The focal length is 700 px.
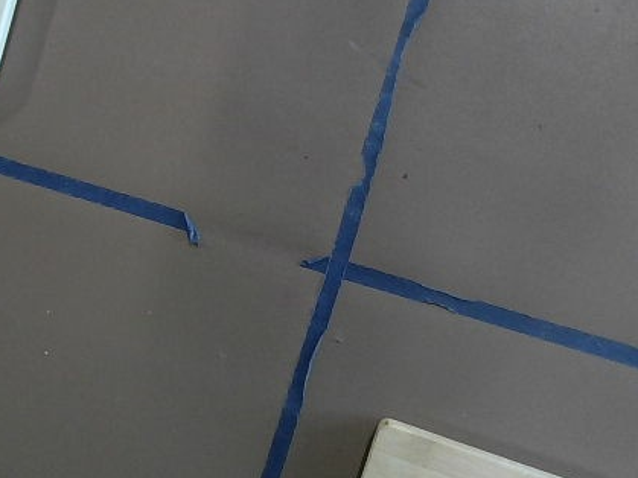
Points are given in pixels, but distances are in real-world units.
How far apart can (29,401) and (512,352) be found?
0.884 ft

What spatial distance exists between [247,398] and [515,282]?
15.7cm

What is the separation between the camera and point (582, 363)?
0.367 meters

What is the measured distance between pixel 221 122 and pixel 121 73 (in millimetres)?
66

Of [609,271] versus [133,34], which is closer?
[609,271]

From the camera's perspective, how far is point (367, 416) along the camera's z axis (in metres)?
0.376

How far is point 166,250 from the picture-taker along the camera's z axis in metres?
0.393

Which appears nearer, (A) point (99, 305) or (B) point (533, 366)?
(B) point (533, 366)

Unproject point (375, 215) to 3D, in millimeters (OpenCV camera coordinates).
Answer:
(30, -13, 383)

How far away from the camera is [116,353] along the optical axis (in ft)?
1.287

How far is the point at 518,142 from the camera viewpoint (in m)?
0.377

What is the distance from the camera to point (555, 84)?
0.377m

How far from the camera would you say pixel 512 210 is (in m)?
0.375

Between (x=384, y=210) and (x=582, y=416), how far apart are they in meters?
0.148

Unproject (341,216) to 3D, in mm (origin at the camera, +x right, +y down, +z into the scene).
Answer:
(12, -12, 384)

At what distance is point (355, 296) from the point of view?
0.381 metres

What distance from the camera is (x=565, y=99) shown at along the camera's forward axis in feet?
1.235

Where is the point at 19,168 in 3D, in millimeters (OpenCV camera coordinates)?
(-174, -41, 405)

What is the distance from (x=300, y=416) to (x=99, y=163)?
7.17 inches

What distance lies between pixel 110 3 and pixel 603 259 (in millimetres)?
307

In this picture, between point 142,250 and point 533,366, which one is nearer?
point 533,366
